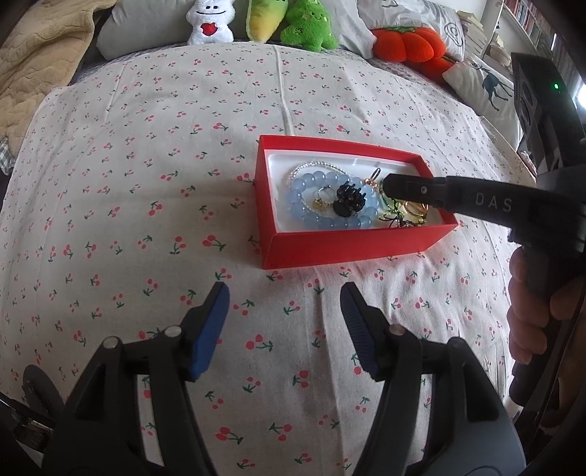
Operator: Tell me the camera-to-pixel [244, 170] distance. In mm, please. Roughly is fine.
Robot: 217
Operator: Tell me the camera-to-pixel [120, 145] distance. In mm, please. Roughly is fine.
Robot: 216
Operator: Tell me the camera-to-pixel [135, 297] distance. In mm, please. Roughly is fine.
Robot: 140
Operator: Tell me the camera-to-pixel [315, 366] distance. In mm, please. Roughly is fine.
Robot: 140
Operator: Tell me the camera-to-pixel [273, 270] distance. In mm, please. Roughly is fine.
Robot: 173
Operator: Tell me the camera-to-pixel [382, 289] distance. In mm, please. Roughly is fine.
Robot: 178
